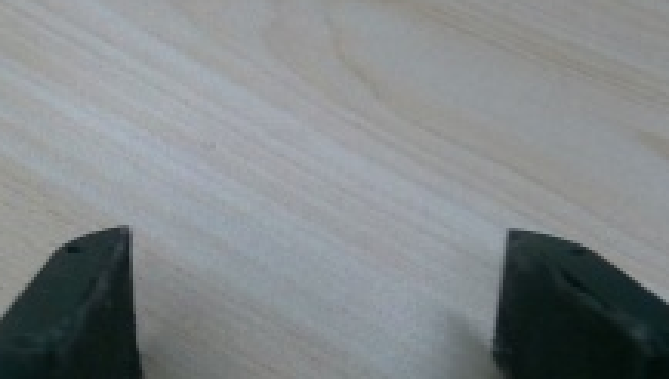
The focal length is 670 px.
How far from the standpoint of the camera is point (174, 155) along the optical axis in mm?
128

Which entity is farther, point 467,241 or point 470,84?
point 470,84

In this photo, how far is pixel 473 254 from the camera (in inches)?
4.82

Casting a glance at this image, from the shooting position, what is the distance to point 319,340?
111 millimetres

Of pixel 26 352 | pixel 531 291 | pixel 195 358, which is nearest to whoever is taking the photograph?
pixel 26 352

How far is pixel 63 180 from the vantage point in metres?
0.12

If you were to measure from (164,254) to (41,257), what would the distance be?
0.02 m

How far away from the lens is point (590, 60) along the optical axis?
0.15 m

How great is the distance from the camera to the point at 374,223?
0.406ft

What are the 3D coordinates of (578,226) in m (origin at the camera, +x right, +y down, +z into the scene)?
(0.044, 0.007, 0.128)

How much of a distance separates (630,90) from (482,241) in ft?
0.17

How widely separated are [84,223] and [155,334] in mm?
26

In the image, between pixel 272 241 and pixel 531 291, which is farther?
pixel 272 241

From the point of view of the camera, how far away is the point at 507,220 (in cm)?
12.7

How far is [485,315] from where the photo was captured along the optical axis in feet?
0.38

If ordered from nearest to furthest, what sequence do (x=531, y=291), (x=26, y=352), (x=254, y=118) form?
(x=26, y=352), (x=531, y=291), (x=254, y=118)

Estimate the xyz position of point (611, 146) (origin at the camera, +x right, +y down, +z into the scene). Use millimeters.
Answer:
(54, -8, 139)

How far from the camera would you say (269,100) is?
13.8 centimetres

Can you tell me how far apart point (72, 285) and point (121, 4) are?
9.5 cm

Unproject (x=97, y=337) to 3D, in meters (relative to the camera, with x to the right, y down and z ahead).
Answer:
(-0.026, 0.016, 0.071)

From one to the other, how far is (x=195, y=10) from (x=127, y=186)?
0.158ft

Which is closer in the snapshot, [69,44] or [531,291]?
[531,291]

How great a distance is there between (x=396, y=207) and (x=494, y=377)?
35 mm
